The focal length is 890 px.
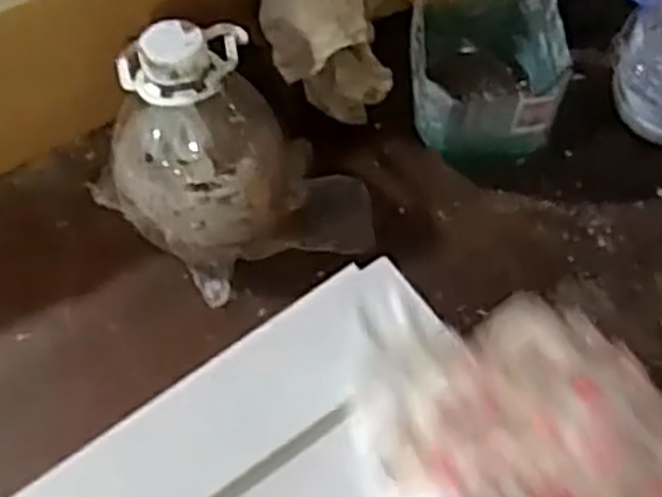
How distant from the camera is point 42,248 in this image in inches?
19.30

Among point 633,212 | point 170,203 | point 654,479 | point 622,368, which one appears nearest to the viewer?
point 654,479

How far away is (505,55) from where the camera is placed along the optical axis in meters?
0.536

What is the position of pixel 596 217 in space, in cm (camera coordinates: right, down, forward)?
(14.9, -1.7, 49.8)

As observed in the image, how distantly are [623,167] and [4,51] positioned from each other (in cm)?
35.2

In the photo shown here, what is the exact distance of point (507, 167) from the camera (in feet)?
1.677

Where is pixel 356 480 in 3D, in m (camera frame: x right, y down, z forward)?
(0.010, 0.091, 0.355)

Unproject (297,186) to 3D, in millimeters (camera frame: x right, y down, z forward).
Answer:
(-18, -34, 490)

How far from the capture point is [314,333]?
368mm

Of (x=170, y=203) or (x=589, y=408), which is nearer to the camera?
(x=589, y=408)

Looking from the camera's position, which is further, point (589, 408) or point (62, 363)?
point (62, 363)

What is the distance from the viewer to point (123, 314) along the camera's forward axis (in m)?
0.467

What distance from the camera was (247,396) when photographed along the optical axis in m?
0.367

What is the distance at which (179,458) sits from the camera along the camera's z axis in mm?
362

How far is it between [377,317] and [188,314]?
142 millimetres

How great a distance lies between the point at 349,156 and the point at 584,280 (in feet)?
0.487

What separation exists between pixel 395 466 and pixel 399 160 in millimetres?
211

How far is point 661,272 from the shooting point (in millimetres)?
479

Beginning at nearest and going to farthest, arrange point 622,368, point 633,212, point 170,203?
point 622,368
point 170,203
point 633,212

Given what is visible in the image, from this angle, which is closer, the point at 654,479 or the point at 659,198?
the point at 654,479

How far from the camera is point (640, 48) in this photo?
0.477 m

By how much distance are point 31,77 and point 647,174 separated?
354mm

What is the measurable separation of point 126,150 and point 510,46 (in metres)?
0.241
